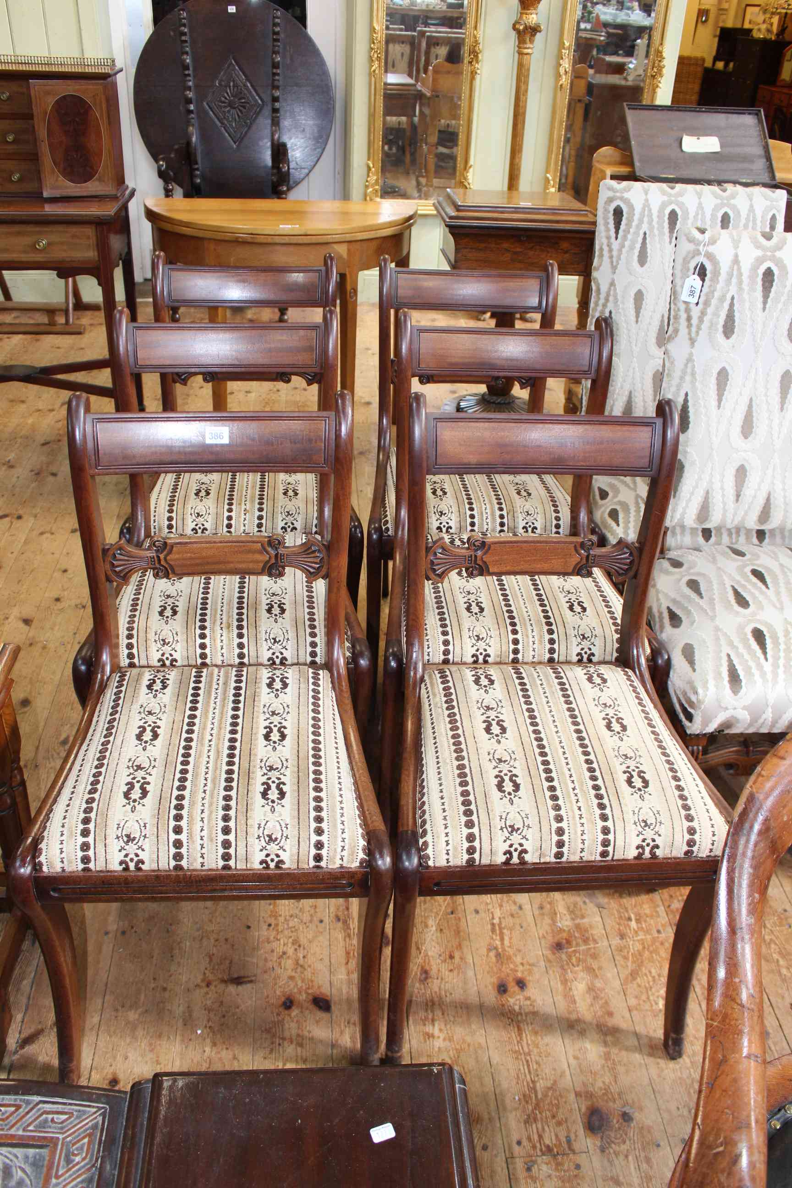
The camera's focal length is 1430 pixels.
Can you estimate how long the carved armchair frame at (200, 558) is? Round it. 0.9 m
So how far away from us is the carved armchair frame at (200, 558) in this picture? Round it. 1.9 m
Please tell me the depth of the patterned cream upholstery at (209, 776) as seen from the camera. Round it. 1.8 m
